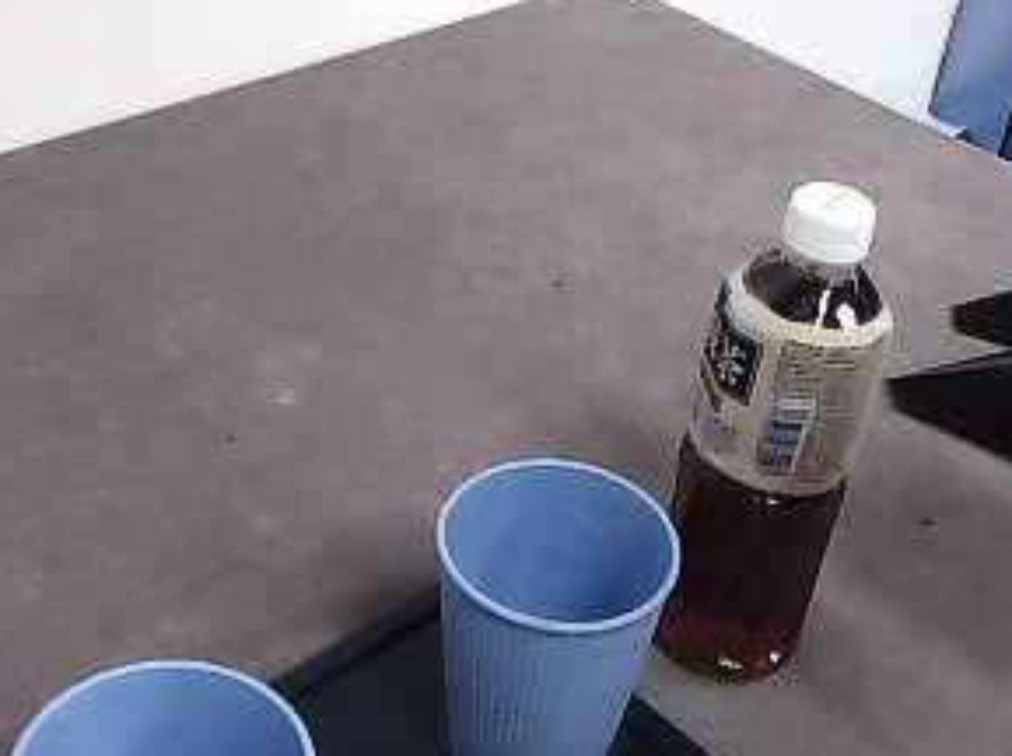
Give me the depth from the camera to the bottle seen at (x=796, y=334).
0.552 meters
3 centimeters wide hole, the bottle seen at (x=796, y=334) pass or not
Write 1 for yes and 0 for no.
0
